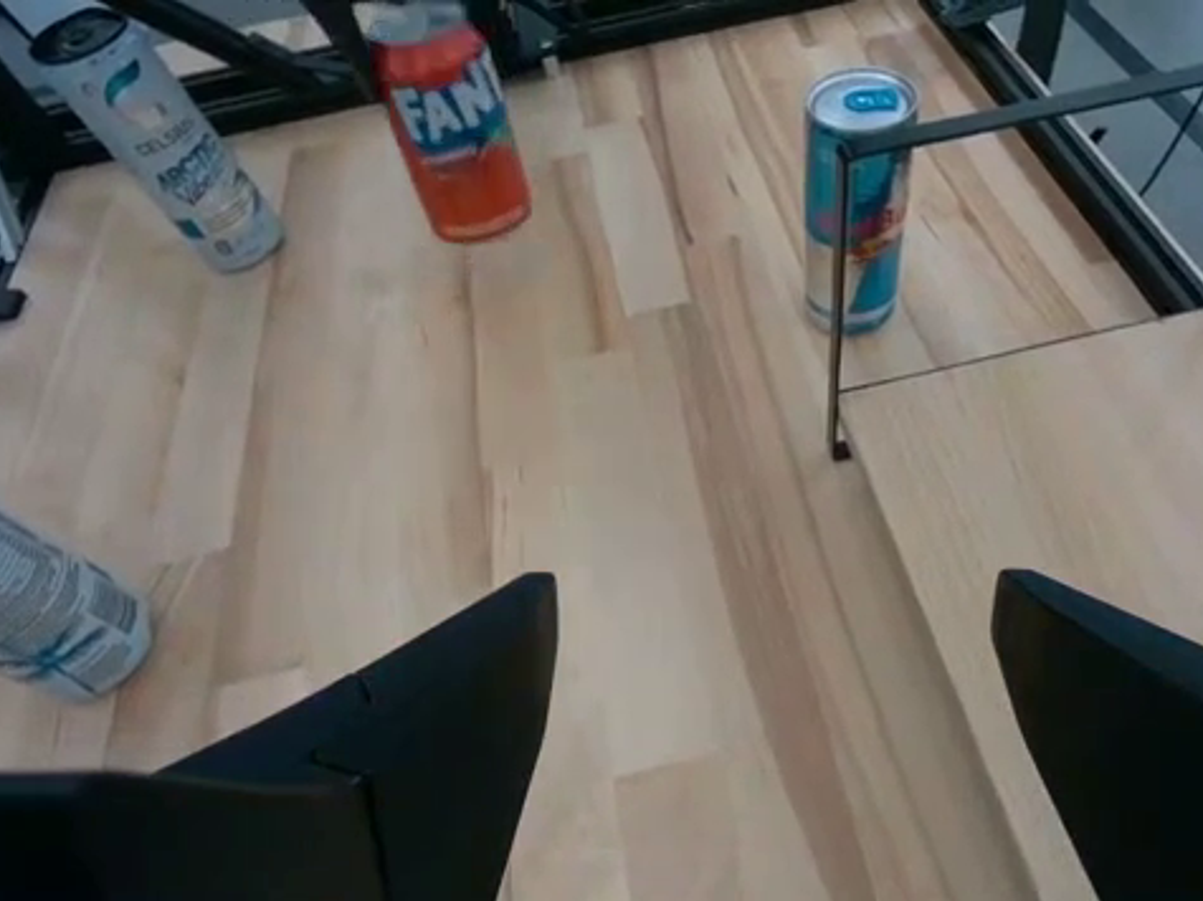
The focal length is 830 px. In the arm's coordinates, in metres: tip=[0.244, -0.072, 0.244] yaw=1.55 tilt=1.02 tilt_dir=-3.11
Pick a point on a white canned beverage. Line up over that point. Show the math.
White canned beverage: at (13, 606)
Where the gripper would land: below the image
Gap right in the image: about -0.314 m
Gap up in the image: about 0.106 m
Image right, in the arm's axes = (cos(yaw), sin(yaw)) = (cos(1.55), sin(1.55)) = (0.021, 1.000)
Image up, in the arm's axes = (-sin(yaw), cos(yaw)) = (-1.000, 0.021)
Move = gap right * image right + gap up * image up = -0.314 * (0.021, 1.000) + 0.106 * (-1.000, 0.021) = (-0.113, -0.312) m
Target = tip + move = (0.244, -0.072) + (-0.113, -0.312) = (0.131, -0.384) m
Distance to move = sqrt((-0.113)^2 + (-0.312)^2) = 0.332 m
Lined up already (within 0.02 m)? 0.332 >= 0.02, so no
